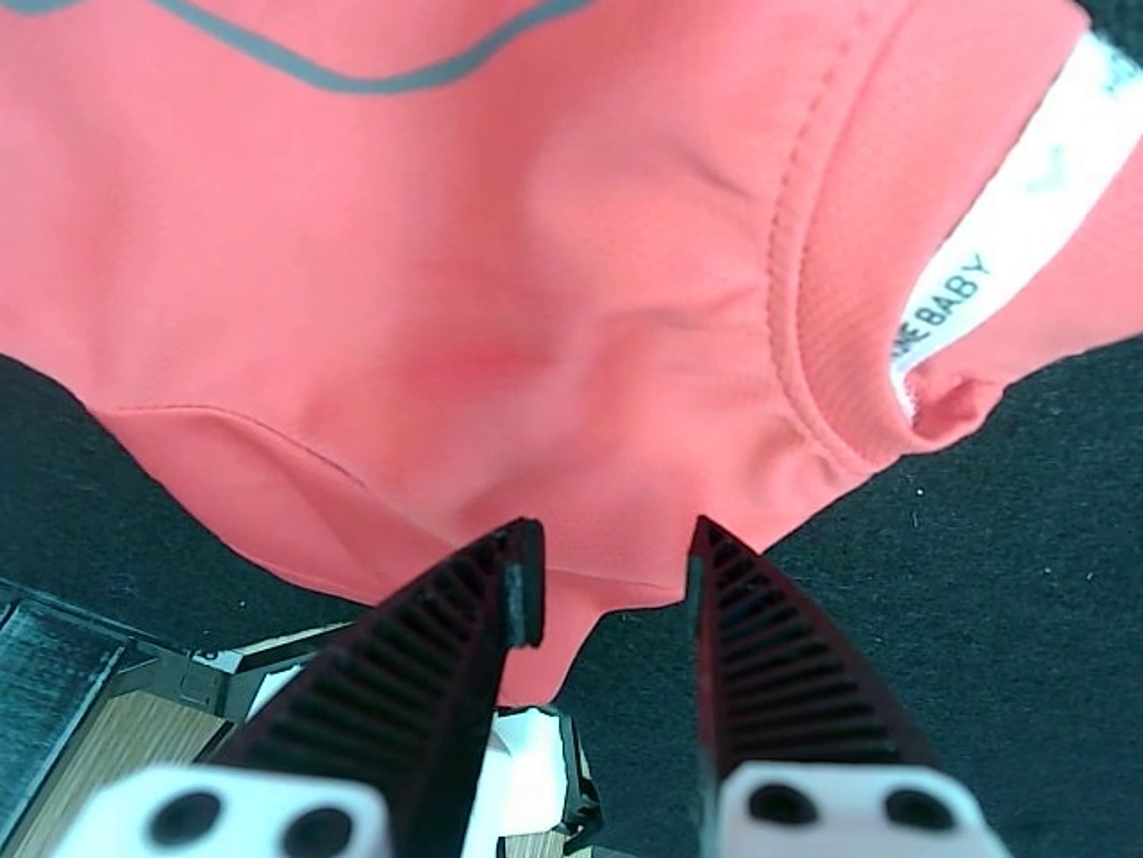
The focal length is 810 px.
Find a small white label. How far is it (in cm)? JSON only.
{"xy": [1084, 129], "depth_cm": 9.5}
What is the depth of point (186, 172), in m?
0.136
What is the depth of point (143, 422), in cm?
16.7
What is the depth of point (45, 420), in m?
0.207
